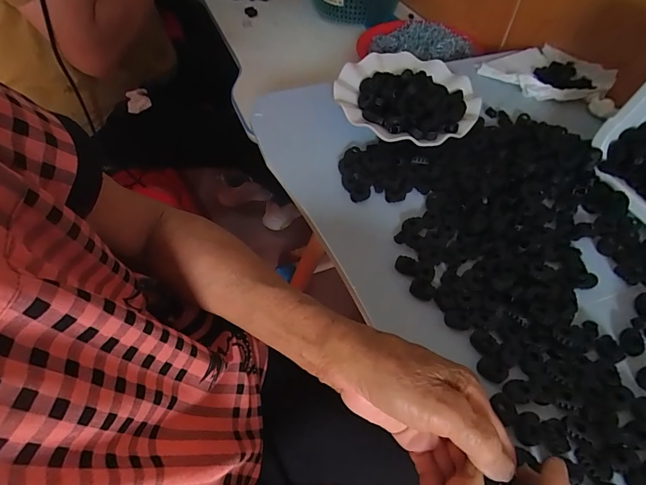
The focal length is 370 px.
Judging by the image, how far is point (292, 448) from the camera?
1.231 ft

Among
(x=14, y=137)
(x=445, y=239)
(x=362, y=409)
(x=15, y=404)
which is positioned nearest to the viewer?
(x=15, y=404)

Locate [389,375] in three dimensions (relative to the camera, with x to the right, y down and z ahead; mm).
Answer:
(38, 75, 208)

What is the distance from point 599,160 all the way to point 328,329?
1.217 ft

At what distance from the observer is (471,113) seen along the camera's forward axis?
0.46 m

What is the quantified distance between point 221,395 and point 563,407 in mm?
268

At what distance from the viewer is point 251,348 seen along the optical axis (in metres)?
0.37

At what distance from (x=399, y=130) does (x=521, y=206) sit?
0.16 meters

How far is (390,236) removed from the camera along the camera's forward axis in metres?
0.37

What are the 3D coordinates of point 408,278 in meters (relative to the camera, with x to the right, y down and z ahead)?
(0.079, 0.034, 0.341)

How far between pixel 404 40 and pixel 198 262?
0.64 meters

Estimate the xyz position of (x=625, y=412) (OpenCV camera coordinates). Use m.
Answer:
(0.220, 0.124, 0.269)

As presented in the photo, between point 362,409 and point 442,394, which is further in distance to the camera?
point 362,409

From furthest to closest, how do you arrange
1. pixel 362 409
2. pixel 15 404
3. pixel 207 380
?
pixel 207 380, pixel 362 409, pixel 15 404

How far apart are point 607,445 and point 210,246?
31.8 centimetres

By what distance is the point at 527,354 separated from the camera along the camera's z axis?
0.29 m

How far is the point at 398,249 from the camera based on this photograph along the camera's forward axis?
0.36 meters

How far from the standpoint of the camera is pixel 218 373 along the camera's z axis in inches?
11.36

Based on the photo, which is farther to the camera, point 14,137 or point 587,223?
point 587,223

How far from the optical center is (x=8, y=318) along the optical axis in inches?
6.02

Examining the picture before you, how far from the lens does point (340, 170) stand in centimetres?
41.6

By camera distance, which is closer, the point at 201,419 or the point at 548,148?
the point at 201,419
